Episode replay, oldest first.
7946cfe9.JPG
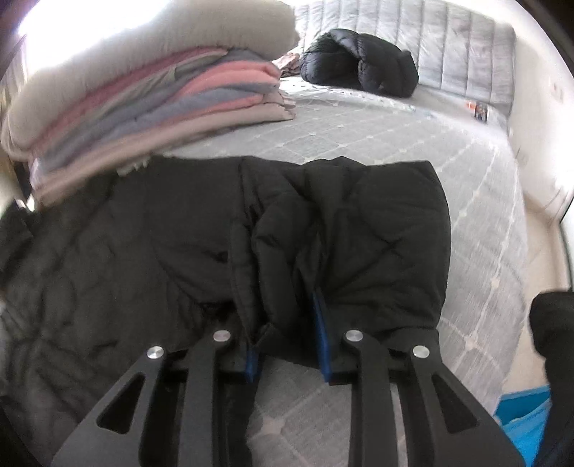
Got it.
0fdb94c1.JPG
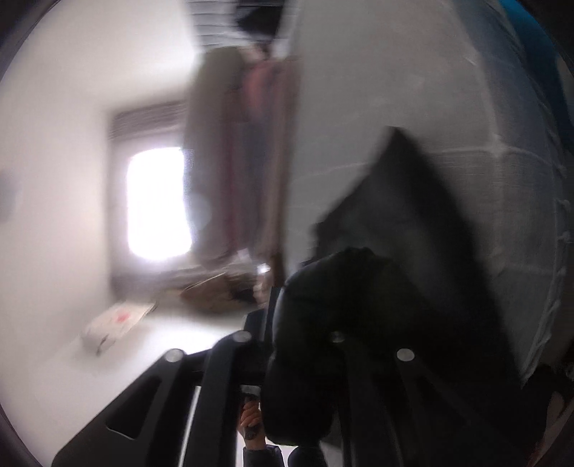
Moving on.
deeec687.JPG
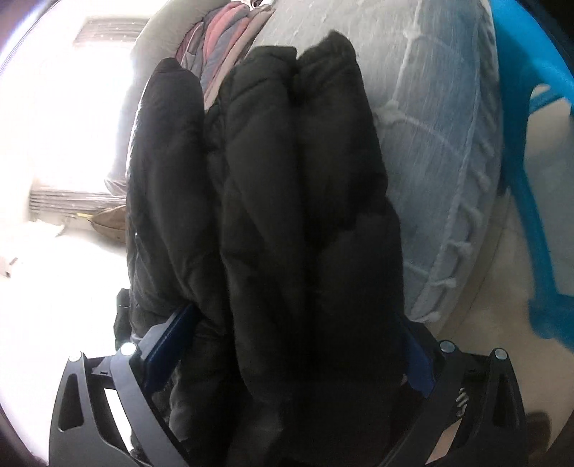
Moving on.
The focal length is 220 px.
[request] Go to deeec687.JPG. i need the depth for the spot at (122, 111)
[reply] Roughly 18.6 inches.
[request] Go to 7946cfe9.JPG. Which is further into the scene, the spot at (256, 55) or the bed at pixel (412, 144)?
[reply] The spot at (256, 55).
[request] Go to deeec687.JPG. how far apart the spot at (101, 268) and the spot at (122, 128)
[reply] Roughly 69.4 inches.
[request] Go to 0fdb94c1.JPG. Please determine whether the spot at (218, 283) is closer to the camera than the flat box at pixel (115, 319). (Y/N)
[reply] N.
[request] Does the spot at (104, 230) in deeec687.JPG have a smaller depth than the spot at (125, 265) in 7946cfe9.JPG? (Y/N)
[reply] N.
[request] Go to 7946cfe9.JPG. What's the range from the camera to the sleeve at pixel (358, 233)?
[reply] Roughly 5.7 inches.
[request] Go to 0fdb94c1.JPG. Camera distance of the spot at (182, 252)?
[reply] Roughly 102.6 inches.
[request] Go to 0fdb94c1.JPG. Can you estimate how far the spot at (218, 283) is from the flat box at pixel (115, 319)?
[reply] Roughly 52.9 inches.
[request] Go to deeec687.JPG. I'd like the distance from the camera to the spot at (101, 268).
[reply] Roughly 61.9 inches.
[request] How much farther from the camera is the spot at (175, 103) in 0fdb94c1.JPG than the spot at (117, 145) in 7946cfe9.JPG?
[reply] 75.5 inches.
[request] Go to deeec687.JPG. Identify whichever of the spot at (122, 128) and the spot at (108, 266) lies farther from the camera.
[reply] The spot at (108, 266).
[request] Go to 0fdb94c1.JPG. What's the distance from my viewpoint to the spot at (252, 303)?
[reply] Roughly 102.5 inches.
